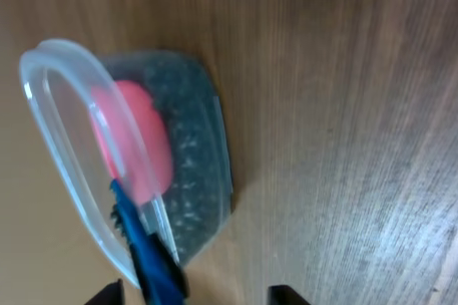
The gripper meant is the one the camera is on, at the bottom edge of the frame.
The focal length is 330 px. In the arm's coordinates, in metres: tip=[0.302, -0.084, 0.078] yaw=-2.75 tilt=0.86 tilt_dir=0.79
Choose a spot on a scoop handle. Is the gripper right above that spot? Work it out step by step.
Scoop handle: at (145, 255)
Spot straight below the gripper: (353, 166)
Offset right in the image ≈ -0.023 m
Offset up in the image ≈ 0.000 m
Image right, in the arm's axes = (cos(yaw), sin(yaw)) = (cos(-2.75), sin(-2.75)) = (-0.924, -0.382)
Image up, in the arm's axes = (-sin(yaw), cos(yaw)) = (0.382, -0.924)
Move = offset right · image right + offset up · image up = -0.023 · (-0.924, -0.382) + 0.000 · (0.382, -0.924) = (0.021, 0.009) m
Target = tip + move = (0.302, -0.084) + (0.021, 0.009) = (0.323, -0.075) m
Length of the move = √(0.021² + 0.009²) = 0.023 m
Lined up (within 0.02 m)? 0.023 ≥ 0.02, so no
